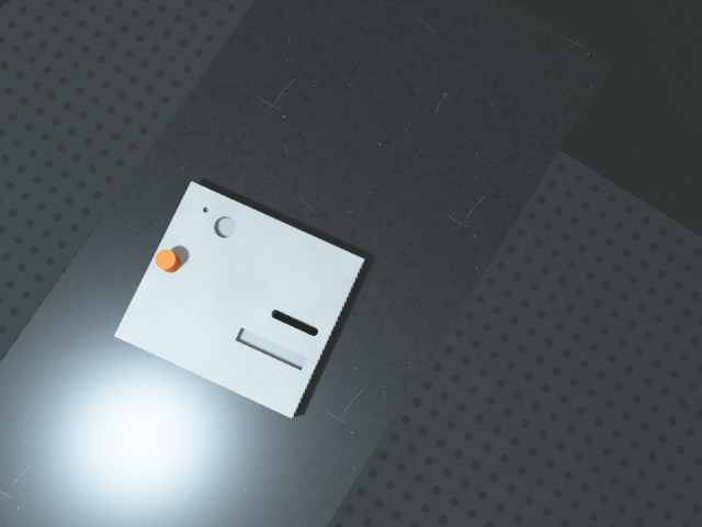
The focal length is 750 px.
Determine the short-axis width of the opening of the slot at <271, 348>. Roughly 1.1 cm
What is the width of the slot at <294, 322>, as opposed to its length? Roughly 0.7 cm
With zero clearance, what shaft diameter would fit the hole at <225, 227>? Roughly 1.7 cm
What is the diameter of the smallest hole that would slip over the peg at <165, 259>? Roughly 1.5 cm
